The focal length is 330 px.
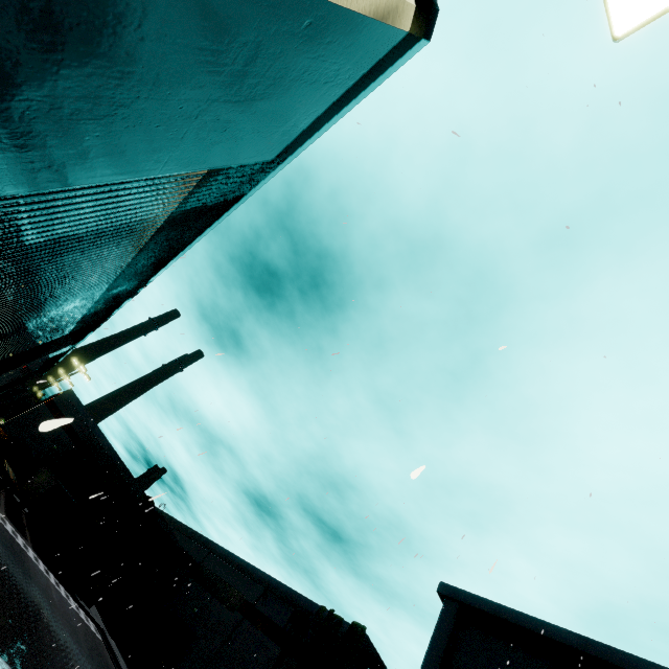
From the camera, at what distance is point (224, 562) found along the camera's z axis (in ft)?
114

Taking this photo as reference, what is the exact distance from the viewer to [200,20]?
768mm

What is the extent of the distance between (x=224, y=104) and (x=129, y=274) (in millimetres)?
3181

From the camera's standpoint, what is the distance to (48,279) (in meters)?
2.85

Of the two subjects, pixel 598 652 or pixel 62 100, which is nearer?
pixel 62 100

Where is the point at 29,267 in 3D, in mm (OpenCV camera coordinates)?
(-2169, -480, 2381)

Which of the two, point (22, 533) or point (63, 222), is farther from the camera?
point (22, 533)

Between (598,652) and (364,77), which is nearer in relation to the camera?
(364,77)

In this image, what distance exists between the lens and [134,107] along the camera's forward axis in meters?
0.94

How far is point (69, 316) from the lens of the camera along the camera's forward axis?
4953 millimetres

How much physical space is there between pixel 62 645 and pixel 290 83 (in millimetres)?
28096

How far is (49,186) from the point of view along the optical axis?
1122 millimetres

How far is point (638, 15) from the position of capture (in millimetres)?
3854

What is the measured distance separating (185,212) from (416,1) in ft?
6.56

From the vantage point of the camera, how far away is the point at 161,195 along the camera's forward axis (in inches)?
88.7

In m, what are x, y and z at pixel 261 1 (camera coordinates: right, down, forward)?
(-0.17, -0.79, 0.80)

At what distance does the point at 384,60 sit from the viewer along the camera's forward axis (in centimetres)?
133

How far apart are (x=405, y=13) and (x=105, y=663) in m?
37.1

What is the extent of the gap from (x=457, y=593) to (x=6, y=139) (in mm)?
28663

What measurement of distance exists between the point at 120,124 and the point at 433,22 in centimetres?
115

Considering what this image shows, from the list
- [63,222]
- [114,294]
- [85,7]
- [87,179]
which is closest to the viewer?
[85,7]

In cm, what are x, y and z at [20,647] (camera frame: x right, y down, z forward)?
(-1226, 1222, 1305)

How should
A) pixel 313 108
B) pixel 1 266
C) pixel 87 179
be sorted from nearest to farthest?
pixel 87 179
pixel 313 108
pixel 1 266
